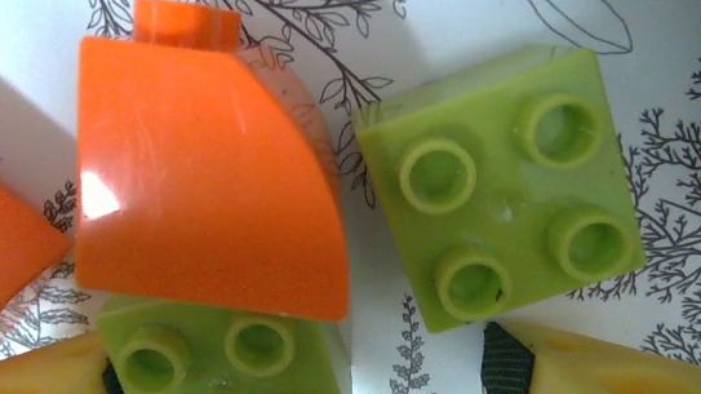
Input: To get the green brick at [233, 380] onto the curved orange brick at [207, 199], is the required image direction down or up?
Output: Up.
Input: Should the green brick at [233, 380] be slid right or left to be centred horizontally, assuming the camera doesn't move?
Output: Right.
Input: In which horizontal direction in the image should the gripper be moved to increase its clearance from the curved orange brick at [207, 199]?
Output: Right.
